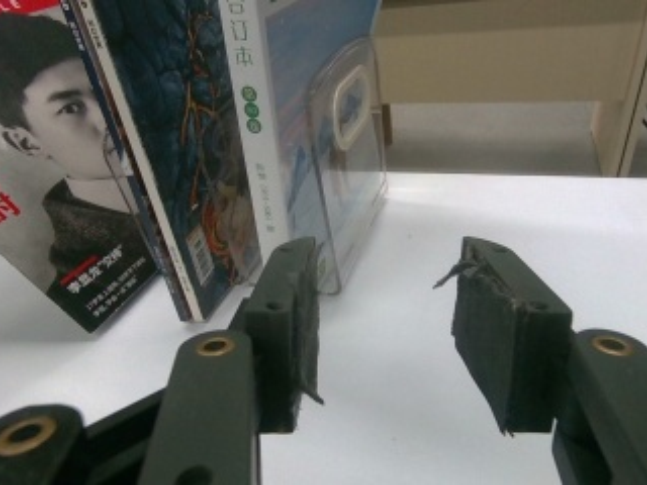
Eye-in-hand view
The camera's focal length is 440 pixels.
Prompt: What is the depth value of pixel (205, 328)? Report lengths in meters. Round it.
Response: 0.31 meters

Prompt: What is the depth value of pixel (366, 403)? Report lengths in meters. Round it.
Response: 0.24 meters

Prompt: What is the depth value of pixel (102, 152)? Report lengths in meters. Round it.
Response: 0.32 meters

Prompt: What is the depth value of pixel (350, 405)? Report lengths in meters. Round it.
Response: 0.24 meters

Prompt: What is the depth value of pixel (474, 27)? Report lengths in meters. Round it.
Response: 1.33 meters

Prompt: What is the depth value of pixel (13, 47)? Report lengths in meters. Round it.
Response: 0.27 meters

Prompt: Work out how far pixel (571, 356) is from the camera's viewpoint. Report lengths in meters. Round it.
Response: 0.07 meters

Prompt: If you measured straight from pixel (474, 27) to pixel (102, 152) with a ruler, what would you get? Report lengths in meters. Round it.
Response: 1.34 meters

